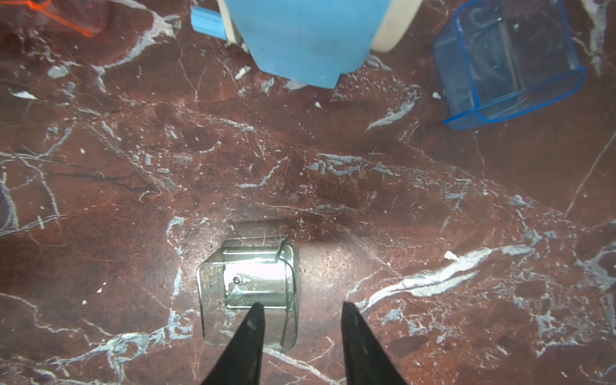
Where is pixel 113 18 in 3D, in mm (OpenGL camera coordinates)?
(-122, 101, -131)

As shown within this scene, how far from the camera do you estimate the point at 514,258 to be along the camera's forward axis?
156mm

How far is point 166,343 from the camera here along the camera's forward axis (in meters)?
0.162

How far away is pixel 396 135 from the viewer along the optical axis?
143 mm

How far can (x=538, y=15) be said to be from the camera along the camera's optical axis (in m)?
0.134

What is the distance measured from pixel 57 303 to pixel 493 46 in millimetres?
340

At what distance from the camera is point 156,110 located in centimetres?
13.9

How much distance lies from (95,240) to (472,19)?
282 mm

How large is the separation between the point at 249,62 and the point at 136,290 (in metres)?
0.169

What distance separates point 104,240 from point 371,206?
0.188 metres

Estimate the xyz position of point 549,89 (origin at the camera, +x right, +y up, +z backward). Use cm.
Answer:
(15.2, 6.0, -14.0)

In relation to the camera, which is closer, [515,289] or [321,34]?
[321,34]

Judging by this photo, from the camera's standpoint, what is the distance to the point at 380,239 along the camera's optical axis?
153 mm

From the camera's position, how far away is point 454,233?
6.01 inches

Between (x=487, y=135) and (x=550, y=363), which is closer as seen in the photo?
(x=487, y=135)

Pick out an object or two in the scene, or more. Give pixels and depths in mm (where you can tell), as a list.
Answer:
- blue tray (507, 62): 137 mm
- clear tray (247, 288)
- blue sharpener (309, 39): 82 mm
- marble table (433, 187): 148 mm

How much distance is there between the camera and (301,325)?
16.1cm

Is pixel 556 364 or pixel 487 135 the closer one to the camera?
pixel 487 135
